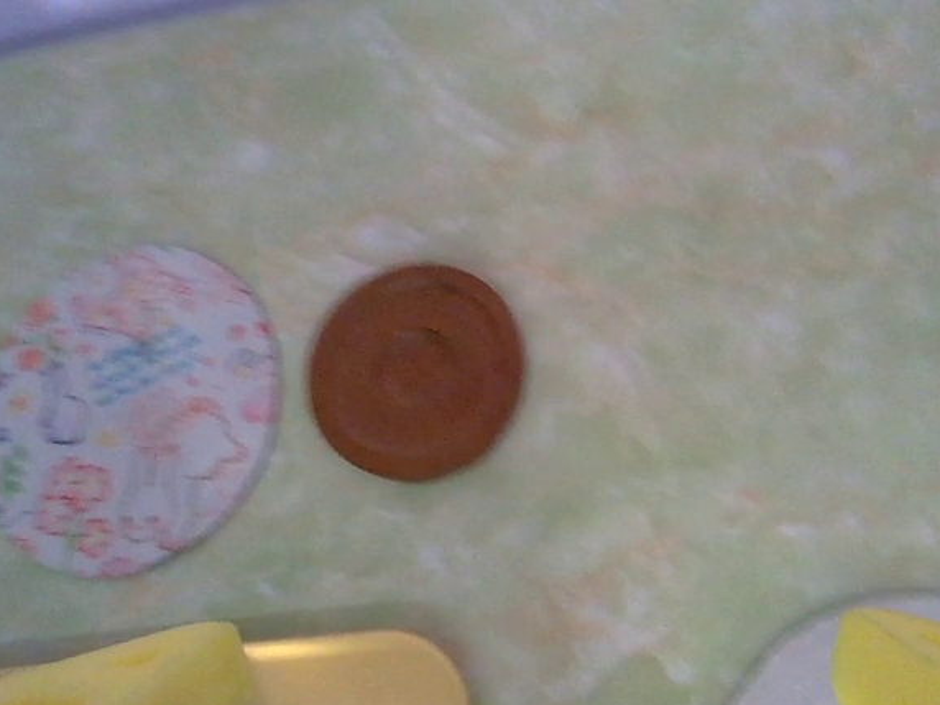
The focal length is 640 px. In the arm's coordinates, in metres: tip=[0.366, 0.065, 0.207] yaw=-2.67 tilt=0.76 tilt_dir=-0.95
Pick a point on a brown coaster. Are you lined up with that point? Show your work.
Brown coaster: at (418, 354)
Where the gripper would land if lowered vertically: (606, 618)
Error right in the image ≈ -0.084 m
Error up in the image ≈ 0.125 m
Image right, in the arm's axes = (cos(yaw), sin(yaw)) = (cos(-2.67), sin(-2.67)) = (-0.891, -0.454)
Image up, in the arm's axes = (-sin(yaw), cos(yaw)) = (0.454, -0.891)
Move = error right · image right + error up · image up = -0.084 · (-0.891, -0.454) + 0.125 · (0.454, -0.891) = (0.132, -0.073) m
Goal = tip + move = (0.366, 0.065) + (0.132, -0.073) = (0.498, -0.008) m
Length of the move = √(0.132² + (-0.073)²) = 0.151 m
Lined up (within 0.02 m)? 0.151 ≥ 0.02, so no
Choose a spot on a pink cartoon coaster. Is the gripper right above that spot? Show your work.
Pink cartoon coaster: at (140, 377)
Where the gripper would land if lowered vertically: (606, 618)
Error right in the image ≈ -0.239 m
Error up in the image ≈ 0.126 m
Image right, in the arm's axes = (cos(yaw), sin(yaw)) = (cos(-2.67), sin(-2.67)) = (-0.891, -0.454)
Image up, in the arm's axes = (-sin(yaw), cos(yaw)) = (0.454, -0.891)
Move = error right · image right + error up · image up = -0.239 · (-0.891, -0.454) + 0.126 · (0.454, -0.891) = (0.270, -0.004) m
Goal = tip + move = (0.366, 0.065) + (0.270, -0.004) = (0.636, 0.061) m
Length of the move = √(0.270² + (-0.004)²) = 0.270 m
Lined up (within 0.02 m)? 0.270 ≥ 0.02, so no
